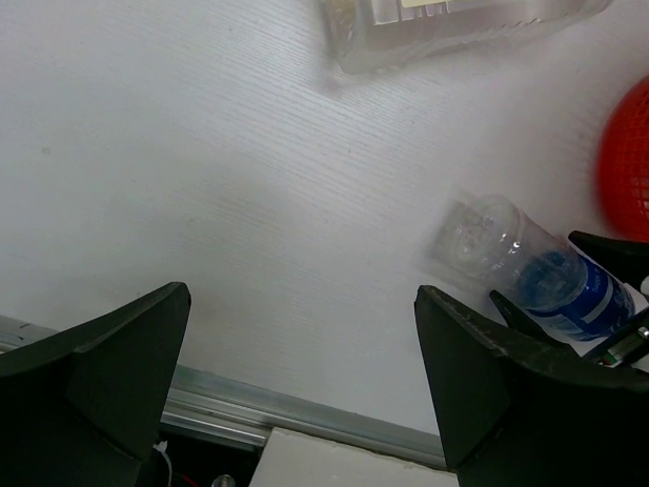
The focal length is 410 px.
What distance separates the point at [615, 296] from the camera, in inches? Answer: About 13.0in from the camera.
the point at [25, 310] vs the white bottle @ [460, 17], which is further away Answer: I think the point at [25, 310].
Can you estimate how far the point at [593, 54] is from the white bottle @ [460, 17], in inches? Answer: About 7.2in apart.
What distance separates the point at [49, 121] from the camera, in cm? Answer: Roughly 28.1cm from the viewpoint.
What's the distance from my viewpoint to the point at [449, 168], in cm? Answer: Its depth is about 34.4cm.
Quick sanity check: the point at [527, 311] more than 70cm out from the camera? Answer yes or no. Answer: No.
